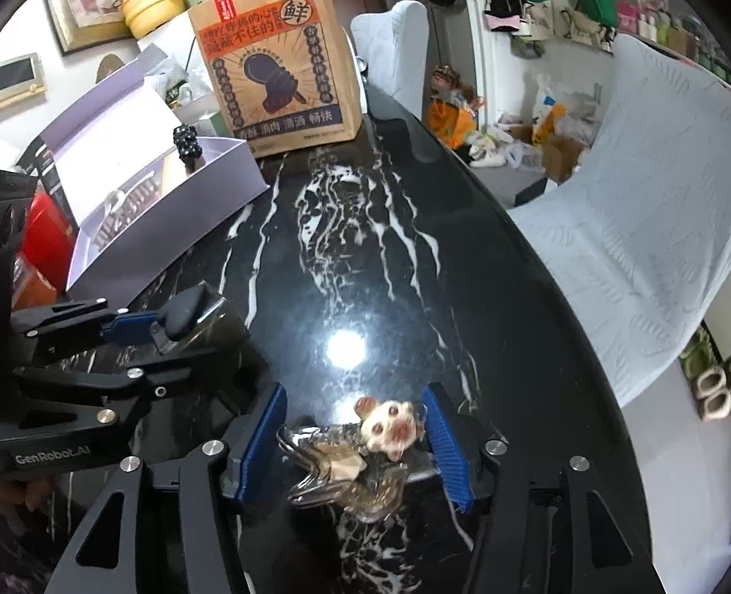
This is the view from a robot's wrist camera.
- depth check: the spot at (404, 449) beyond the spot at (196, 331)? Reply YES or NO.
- NO
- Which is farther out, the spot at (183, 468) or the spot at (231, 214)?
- It's the spot at (231, 214).
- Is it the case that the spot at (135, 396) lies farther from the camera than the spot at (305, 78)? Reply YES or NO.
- NO
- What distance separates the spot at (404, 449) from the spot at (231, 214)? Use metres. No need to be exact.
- 0.26 metres
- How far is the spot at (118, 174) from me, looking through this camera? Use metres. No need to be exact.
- Close to 0.31 metres.
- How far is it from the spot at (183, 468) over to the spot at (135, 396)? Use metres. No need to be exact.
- Approximately 0.05 metres.
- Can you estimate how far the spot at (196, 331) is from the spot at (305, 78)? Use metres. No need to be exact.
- It's about 0.29 metres.
